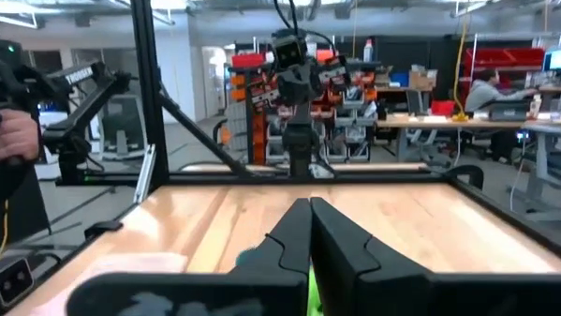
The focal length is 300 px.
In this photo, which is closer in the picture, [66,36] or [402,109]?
[402,109]

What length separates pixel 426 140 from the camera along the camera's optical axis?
3.547 m

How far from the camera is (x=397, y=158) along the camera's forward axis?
9.568ft

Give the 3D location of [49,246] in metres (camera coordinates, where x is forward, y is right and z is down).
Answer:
(2.173, -1.690, 0.643)

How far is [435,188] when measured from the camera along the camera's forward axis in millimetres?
708

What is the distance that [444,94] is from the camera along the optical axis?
3789mm

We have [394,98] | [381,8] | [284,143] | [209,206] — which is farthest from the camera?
[381,8]

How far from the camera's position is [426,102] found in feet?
10.669

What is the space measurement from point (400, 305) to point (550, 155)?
104.73 inches

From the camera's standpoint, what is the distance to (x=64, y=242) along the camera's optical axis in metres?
2.213

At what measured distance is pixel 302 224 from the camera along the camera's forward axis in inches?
3.15

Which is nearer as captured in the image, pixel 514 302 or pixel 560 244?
pixel 514 302

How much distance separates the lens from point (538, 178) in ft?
6.564

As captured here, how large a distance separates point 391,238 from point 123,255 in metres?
0.411

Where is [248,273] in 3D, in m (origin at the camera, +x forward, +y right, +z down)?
(0.055, -0.006, 0.021)

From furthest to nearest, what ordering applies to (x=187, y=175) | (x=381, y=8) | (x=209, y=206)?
(x=381, y=8), (x=187, y=175), (x=209, y=206)

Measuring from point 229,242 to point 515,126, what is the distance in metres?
2.387

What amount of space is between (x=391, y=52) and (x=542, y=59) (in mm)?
1739

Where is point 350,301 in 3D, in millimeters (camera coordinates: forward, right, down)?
(61, 14, 29)

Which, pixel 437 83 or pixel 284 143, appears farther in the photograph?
pixel 437 83

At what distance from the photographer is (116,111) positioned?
326.6cm

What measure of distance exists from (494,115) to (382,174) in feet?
6.783

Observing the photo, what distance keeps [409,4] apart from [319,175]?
15.819 feet
